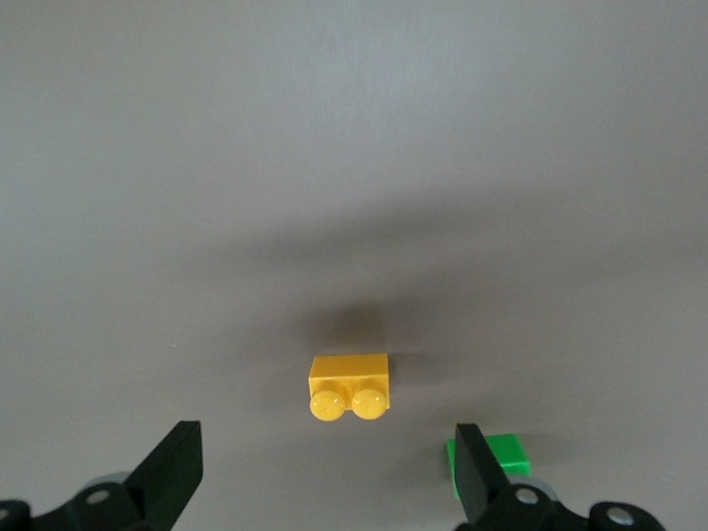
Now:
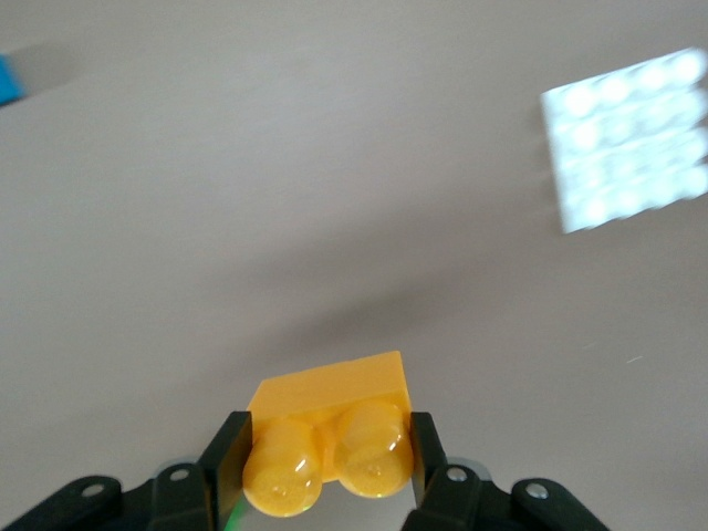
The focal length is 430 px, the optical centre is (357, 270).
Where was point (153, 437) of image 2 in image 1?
[452, 369]
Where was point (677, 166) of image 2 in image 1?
out of view
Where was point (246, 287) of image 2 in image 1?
[616, 204]
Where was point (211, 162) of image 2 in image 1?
[629, 39]
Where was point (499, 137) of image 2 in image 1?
out of view
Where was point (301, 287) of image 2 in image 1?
[681, 213]
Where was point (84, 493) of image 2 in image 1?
on the gripper
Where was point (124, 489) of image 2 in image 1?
on the gripper
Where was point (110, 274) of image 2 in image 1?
[463, 167]
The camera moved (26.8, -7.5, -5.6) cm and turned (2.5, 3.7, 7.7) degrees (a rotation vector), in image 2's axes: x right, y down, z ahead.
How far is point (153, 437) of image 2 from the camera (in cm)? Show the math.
In image 1: (452, 369)
Lens distortion: small
Without the rotation = (452, 369) rotated by (-2.5, -3.7, -7.7) degrees = (438, 376)
Parallax in x = 438 − 153 = 285 px
Pixels from centre = 438 − 357 = 81 px
Depth = (focal length × move right − pixels from centre × move ahead) ÷ parallax = (430 × 26.8 − 81 × (-5.6)) ÷ 285 = (11524 − (-453.6)) ÷ 285 = 11977.6 ÷ 285 = 42.0 cm
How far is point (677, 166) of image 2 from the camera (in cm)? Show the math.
In image 1: out of view, so can't triangulate
Depth ≈ 38.0 cm
